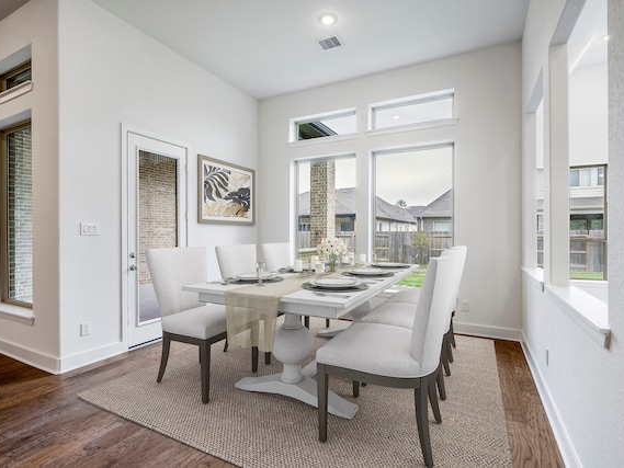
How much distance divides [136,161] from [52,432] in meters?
2.32

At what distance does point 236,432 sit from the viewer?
6.02 ft

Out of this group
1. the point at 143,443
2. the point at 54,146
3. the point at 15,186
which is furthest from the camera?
the point at 15,186

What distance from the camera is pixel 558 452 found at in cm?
165

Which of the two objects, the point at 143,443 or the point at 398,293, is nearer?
the point at 143,443

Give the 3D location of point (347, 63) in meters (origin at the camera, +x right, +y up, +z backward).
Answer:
(0.41, 1.99, -3.90)

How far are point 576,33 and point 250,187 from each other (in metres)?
3.82

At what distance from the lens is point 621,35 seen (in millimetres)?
1019

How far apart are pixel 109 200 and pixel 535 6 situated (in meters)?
3.83

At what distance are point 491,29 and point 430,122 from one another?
102cm

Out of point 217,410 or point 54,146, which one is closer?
point 217,410

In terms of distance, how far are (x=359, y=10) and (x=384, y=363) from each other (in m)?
2.94

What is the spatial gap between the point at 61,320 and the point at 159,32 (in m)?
2.81

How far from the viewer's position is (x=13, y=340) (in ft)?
10.2

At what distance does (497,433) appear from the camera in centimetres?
180

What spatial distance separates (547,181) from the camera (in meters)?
2.08

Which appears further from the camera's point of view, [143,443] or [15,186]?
[15,186]

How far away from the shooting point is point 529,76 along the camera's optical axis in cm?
289

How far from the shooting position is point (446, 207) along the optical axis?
3.98m

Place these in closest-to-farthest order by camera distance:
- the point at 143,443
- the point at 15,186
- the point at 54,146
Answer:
the point at 143,443 → the point at 54,146 → the point at 15,186

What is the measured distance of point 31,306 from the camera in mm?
3248

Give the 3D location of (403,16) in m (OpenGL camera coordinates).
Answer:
(0.83, 1.98, -3.05)

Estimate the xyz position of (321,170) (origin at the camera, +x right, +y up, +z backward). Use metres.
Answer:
(0.14, 0.90, -4.76)
